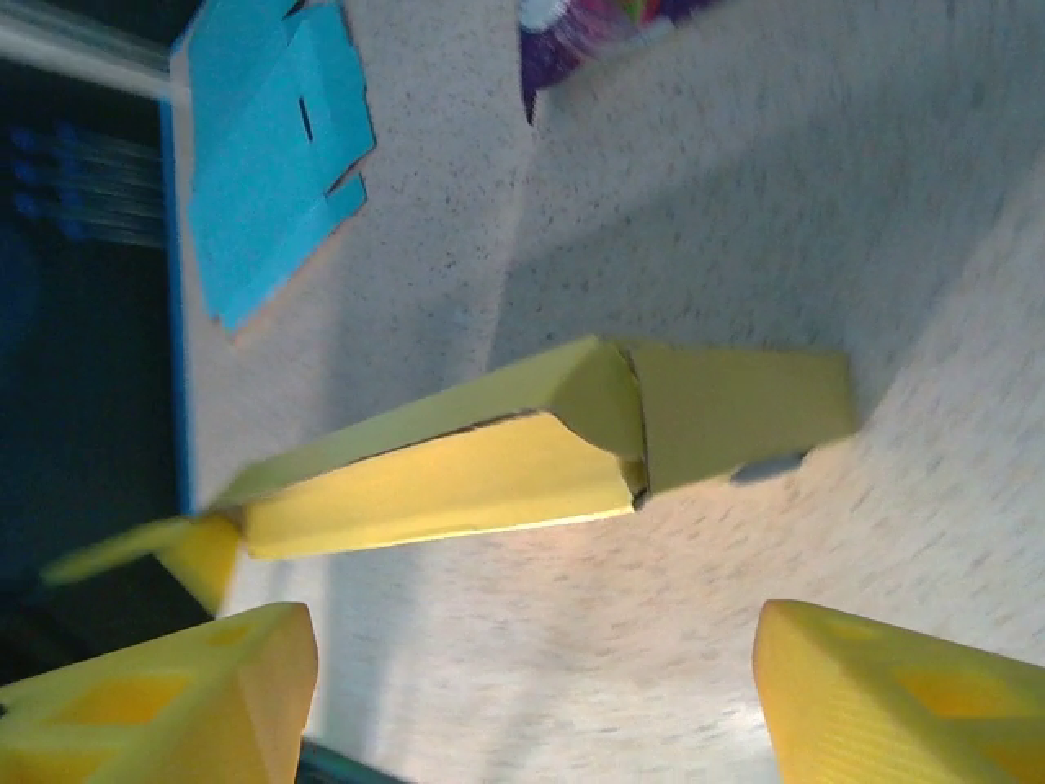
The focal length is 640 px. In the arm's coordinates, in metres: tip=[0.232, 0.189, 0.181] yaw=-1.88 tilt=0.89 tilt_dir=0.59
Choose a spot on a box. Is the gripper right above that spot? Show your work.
Box: at (539, 441)
Spot straight below the gripper: (887, 514)
Error right in the image ≈ -0.029 m
Error up in the image ≈ 0.026 m
Image right, in the arm's axes = (cos(yaw), sin(yaw)) = (cos(-1.88), sin(-1.88)) = (-0.304, -0.953)
Image up, in the arm's axes = (-sin(yaw), cos(yaw)) = (0.953, -0.304)
Move = error right × image right + error up × image up = -0.029 × (-0.304, -0.953) + 0.026 × (0.953, -0.304) = (0.034, 0.020) m
Target = tip + move = (0.232, 0.189) + (0.034, 0.020) = (0.266, 0.209) m
Distance to move = √(0.034² + 0.020²) = 0.039 m
Lined up (within 0.02 m)? 0.039 ≥ 0.02, so no
